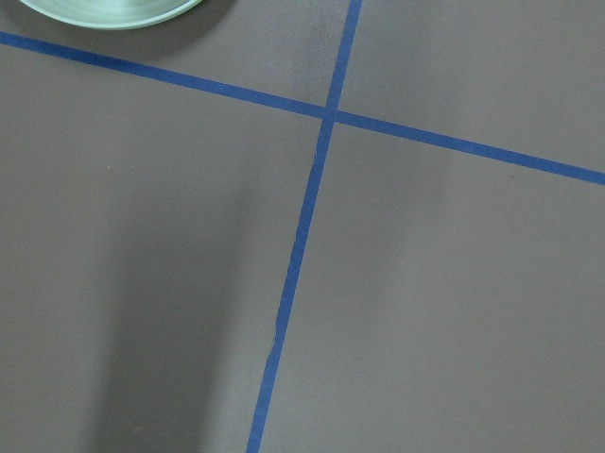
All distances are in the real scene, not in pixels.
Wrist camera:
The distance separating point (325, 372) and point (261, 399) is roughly 5.6 cm.
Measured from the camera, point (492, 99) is 37.4 cm away.
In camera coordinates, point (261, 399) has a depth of 35.3 cm.
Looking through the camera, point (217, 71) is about 36.5 cm away.
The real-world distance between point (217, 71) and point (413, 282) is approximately 24.1 cm.
